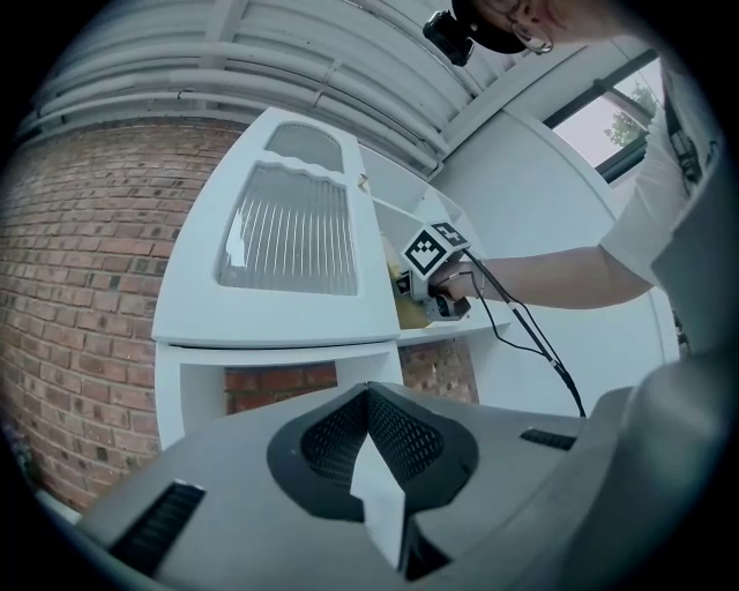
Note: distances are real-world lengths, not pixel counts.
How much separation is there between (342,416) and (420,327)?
0.898ft

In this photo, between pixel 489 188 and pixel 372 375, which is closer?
pixel 372 375

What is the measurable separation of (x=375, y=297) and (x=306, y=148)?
0.382 metres

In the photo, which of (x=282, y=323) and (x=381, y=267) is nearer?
(x=282, y=323)

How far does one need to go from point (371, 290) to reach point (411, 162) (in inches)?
55.19

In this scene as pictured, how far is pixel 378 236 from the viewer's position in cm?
31.2

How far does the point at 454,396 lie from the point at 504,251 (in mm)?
935

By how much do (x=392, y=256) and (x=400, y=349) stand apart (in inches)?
16.94

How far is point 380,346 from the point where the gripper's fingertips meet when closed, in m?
0.137

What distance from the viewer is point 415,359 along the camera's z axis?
691 millimetres

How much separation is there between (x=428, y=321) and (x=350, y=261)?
181 millimetres

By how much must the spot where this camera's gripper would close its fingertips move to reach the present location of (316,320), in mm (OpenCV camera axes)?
(-70, -25, 89)

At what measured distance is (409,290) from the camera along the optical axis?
12.38 inches

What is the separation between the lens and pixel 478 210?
1.087 m

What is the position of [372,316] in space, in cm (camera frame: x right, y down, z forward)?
(0.4, 2.9, 24.1)

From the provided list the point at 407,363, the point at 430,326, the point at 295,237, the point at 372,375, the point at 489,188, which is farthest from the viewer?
the point at 489,188

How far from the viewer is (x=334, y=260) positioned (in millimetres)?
250

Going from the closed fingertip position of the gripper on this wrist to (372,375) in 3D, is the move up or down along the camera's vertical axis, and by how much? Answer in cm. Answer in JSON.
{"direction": "down", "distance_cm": 8.4}

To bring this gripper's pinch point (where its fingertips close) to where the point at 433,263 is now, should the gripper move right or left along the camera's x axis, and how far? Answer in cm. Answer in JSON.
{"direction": "right", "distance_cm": 8.7}

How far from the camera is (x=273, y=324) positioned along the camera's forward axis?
0.171 m

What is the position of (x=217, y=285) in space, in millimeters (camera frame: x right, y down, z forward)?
(-161, -11, 151)

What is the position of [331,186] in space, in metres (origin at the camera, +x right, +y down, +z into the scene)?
(-0.075, -0.219, 0.311)

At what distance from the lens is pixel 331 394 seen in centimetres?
9.2

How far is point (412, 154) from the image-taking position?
1.043 m

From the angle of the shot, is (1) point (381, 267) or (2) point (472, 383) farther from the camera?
(2) point (472, 383)

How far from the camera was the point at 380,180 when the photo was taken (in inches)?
25.05

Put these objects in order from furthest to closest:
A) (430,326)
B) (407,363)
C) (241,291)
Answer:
(407,363) > (430,326) > (241,291)
